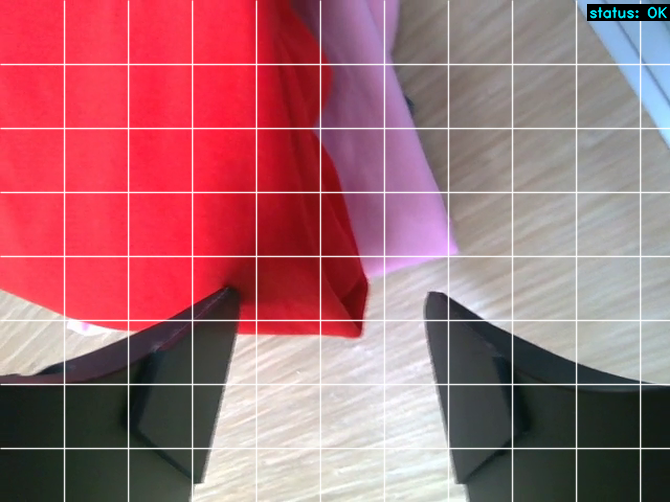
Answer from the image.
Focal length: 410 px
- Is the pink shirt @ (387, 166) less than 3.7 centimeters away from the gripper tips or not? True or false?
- False.
